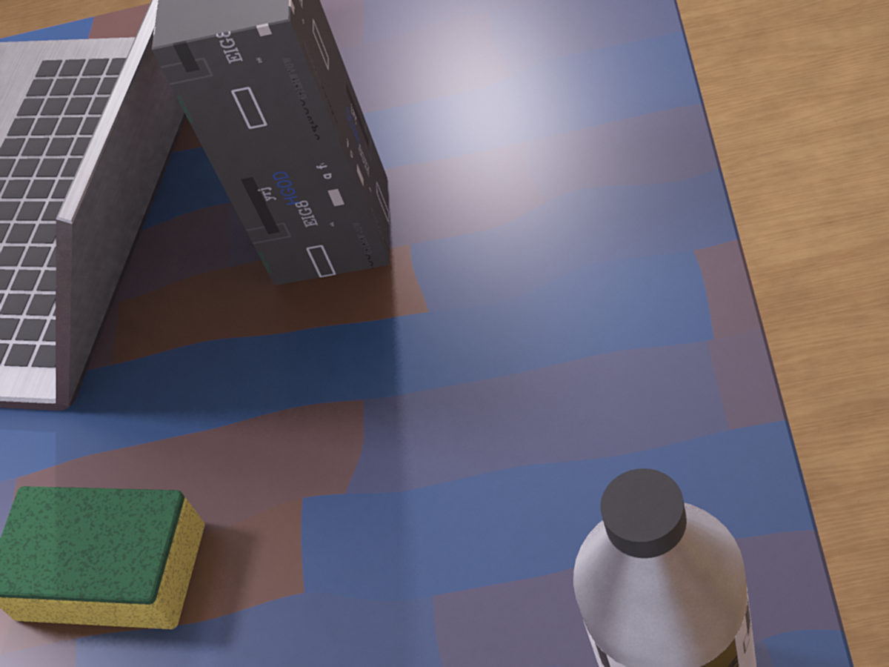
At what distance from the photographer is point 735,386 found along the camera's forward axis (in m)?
0.753

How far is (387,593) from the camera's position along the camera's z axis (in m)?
0.727

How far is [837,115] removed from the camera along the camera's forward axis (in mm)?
1970

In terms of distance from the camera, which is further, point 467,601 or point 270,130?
point 270,130

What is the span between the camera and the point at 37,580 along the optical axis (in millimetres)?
735

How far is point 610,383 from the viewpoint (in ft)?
2.531

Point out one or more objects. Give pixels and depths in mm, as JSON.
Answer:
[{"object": "box", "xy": [280, 130], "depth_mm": 761}, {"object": "laptop", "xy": [95, 207], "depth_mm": 729}]

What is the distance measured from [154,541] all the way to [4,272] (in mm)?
263

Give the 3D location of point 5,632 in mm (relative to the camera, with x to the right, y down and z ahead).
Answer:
(-237, 161, 765)

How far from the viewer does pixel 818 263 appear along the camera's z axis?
1.832 m

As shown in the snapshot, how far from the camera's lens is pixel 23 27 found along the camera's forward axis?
2.507 meters

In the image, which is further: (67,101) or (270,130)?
(67,101)

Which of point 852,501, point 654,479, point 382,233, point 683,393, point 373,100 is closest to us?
point 654,479

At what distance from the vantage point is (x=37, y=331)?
2.858 feet

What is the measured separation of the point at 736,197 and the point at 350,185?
3.998 ft

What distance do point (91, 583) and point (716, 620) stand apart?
0.342 metres

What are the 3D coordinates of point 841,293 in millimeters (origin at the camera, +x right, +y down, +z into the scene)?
(504, -51, 1798)

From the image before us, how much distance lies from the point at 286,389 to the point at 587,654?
0.796 feet
